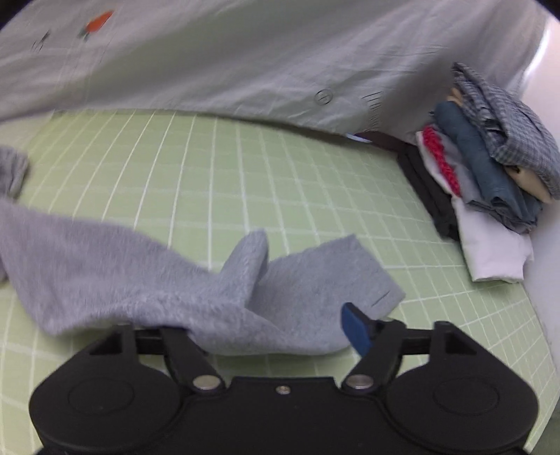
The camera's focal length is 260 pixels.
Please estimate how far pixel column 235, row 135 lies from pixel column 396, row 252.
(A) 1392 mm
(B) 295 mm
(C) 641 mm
B
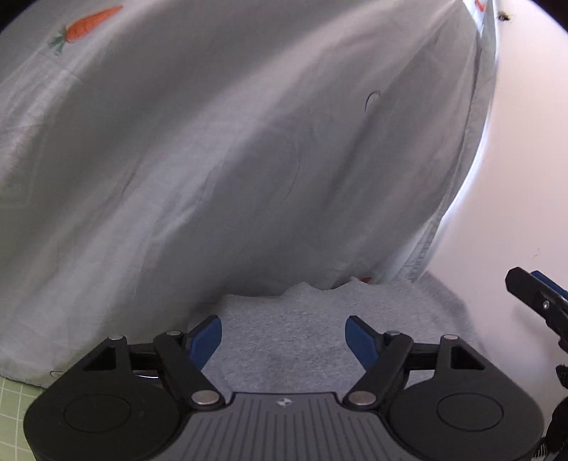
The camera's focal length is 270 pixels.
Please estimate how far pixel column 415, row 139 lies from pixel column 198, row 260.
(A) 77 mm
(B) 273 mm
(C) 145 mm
B
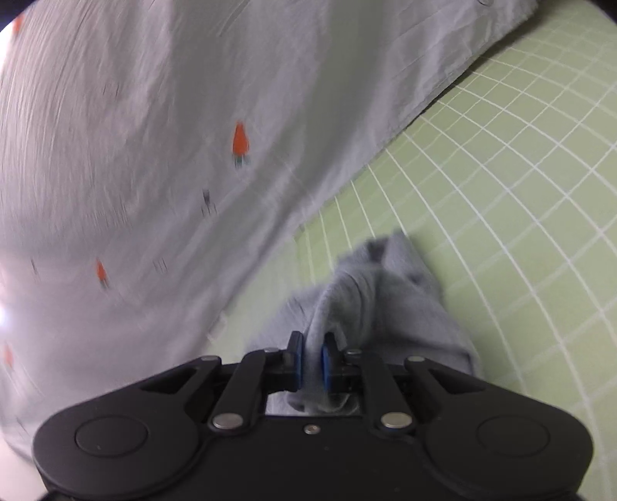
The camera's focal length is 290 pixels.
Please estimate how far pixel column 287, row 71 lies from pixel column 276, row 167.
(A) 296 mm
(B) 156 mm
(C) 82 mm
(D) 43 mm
B
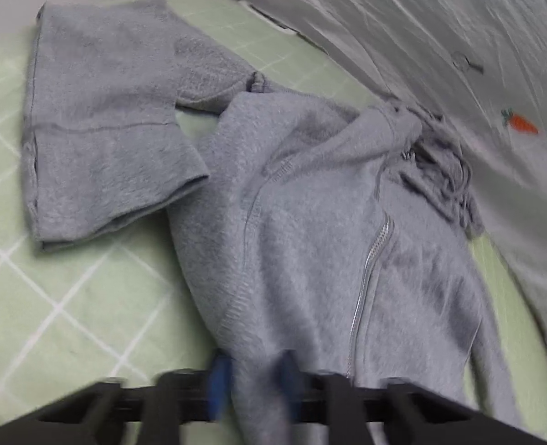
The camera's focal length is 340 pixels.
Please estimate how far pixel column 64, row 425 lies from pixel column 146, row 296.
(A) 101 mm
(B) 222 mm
A
